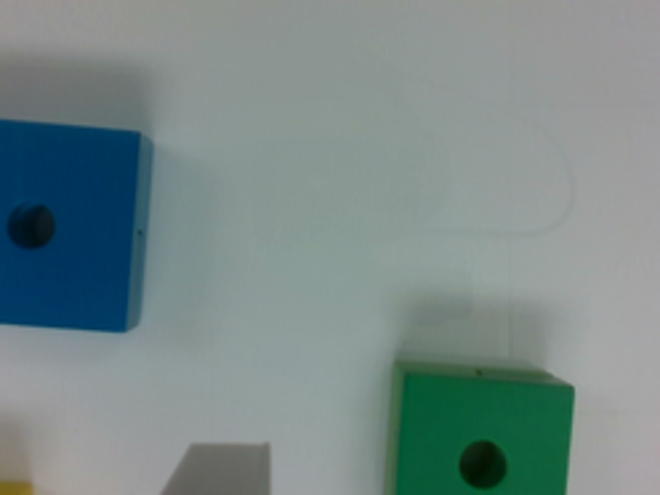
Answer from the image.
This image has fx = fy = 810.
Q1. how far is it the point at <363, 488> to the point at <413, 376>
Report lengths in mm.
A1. 56 millimeters

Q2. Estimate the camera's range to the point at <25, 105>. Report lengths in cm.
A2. 29.5 centimeters

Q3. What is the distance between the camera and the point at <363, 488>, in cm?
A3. 30.2 centimeters

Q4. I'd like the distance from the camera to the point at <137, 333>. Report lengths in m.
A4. 0.298 meters

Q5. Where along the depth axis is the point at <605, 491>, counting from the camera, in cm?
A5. 30.6 centimeters

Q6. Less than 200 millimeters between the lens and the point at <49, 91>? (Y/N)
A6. N

